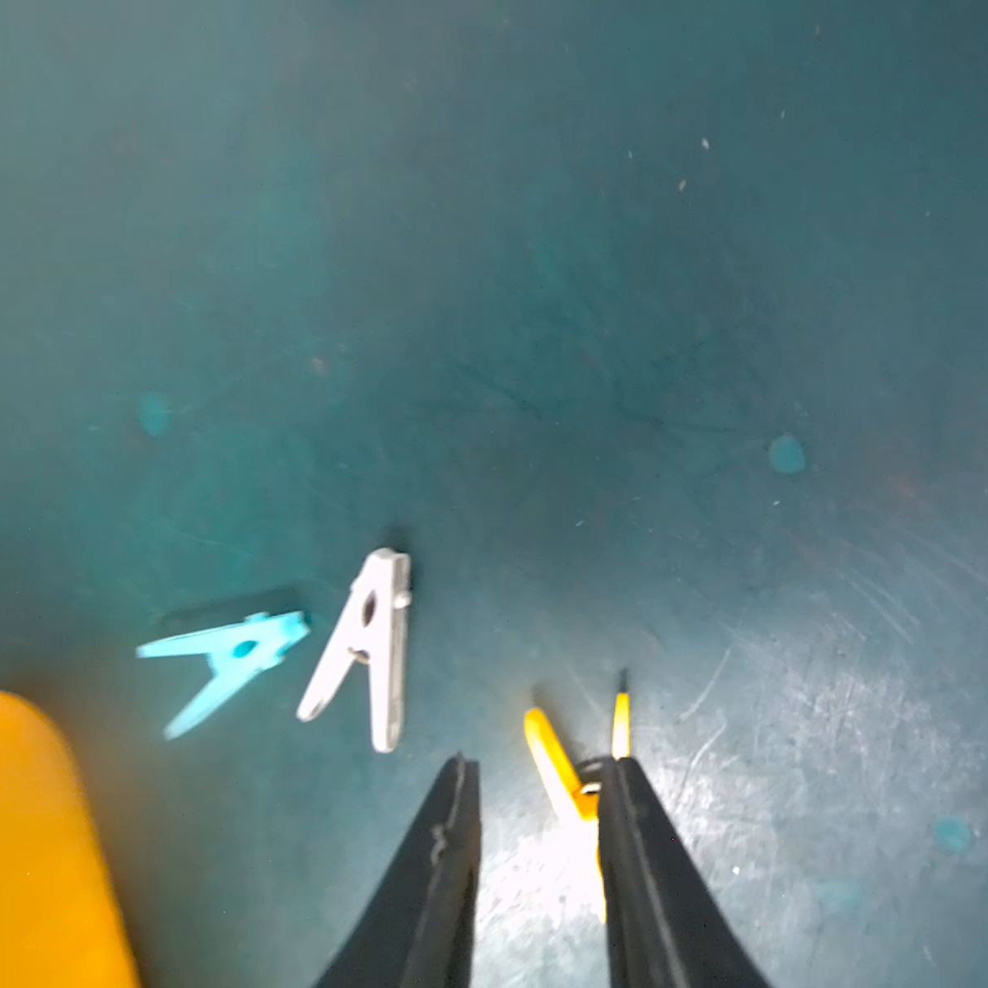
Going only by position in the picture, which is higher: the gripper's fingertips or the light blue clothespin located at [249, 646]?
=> the light blue clothespin located at [249, 646]
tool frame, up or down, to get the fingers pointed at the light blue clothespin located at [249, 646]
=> down
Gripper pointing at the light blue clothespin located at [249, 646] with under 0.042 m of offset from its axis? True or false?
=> false
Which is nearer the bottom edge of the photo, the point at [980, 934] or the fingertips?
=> the point at [980, 934]
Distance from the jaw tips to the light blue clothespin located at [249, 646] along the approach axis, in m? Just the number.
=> 0.08
